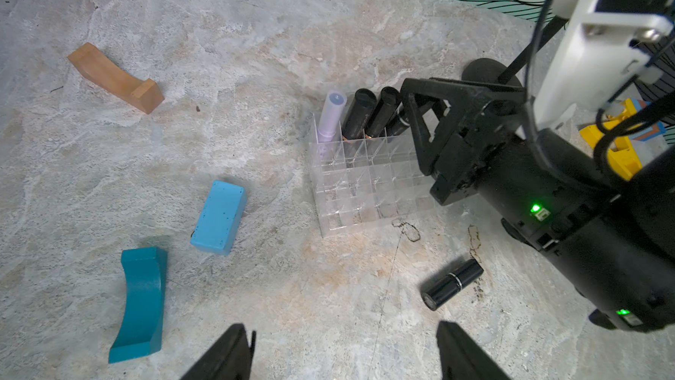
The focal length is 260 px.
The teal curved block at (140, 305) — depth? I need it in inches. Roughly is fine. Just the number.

8

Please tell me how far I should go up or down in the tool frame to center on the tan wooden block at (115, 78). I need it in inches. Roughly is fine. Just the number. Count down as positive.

-3

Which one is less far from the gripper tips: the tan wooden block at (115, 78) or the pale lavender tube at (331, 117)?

pale lavender tube

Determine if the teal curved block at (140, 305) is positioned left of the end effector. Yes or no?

Yes.

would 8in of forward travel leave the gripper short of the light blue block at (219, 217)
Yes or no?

No.

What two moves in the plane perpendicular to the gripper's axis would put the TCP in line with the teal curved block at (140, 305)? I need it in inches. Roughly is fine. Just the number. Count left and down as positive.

6, 3

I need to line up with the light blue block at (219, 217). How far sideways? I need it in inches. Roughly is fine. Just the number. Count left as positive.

4

